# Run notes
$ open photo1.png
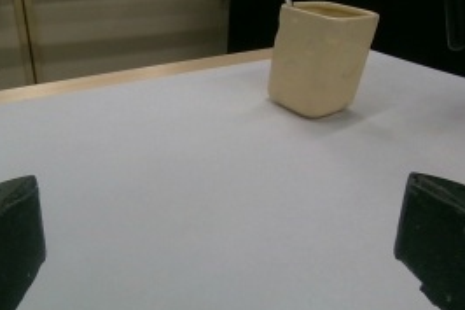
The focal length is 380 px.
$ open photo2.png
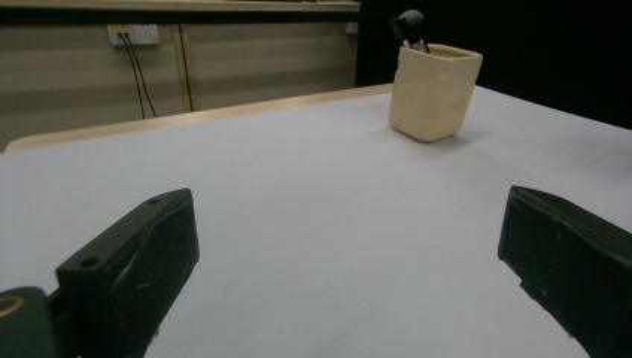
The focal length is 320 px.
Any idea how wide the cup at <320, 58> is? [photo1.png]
0.096 m.
